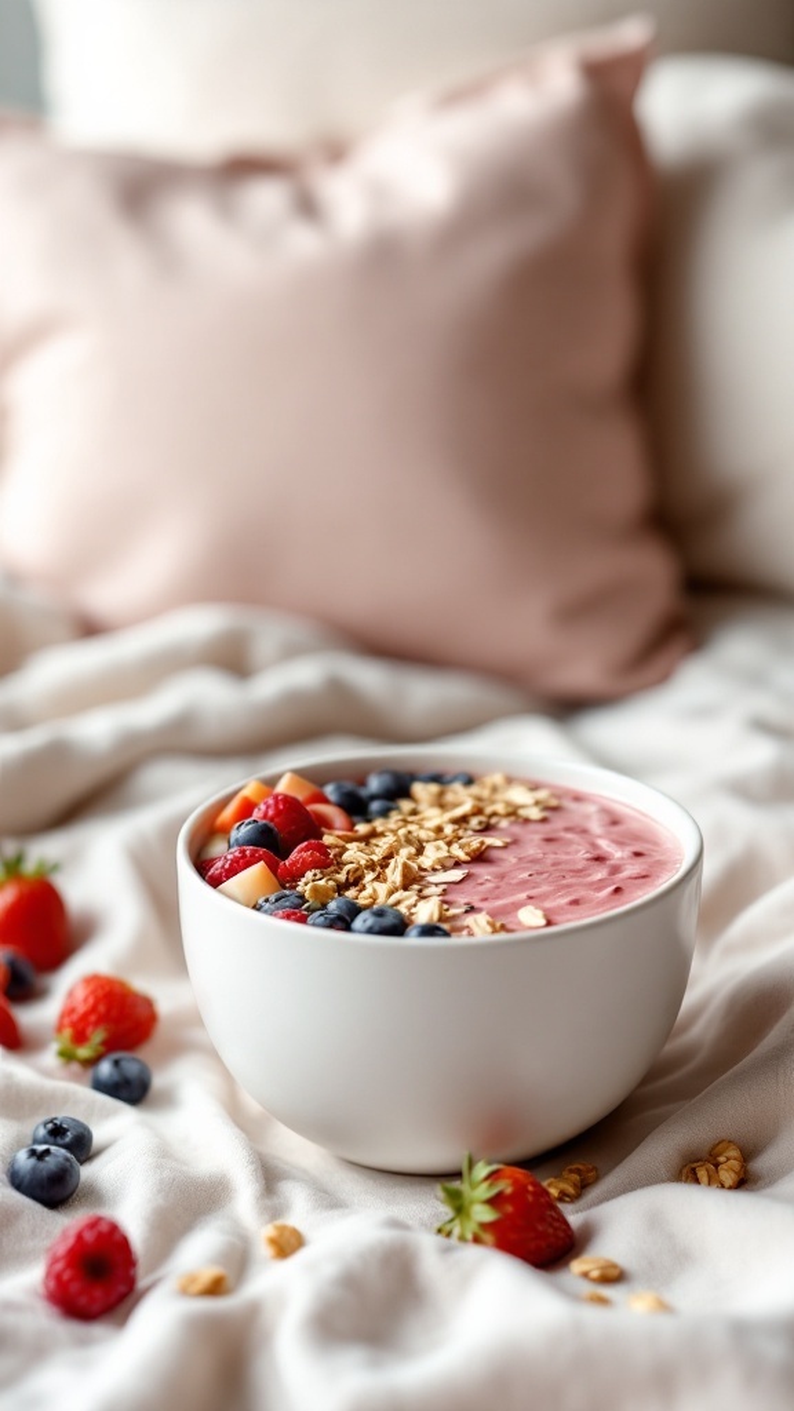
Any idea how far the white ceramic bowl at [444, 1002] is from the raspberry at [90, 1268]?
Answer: roughly 4.2in
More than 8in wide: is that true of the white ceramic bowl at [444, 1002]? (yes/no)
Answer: no
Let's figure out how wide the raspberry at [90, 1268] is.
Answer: roughly 0.9in
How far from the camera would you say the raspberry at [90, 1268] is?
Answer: roughly 21.4in
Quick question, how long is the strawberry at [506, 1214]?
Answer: roughly 1.4in
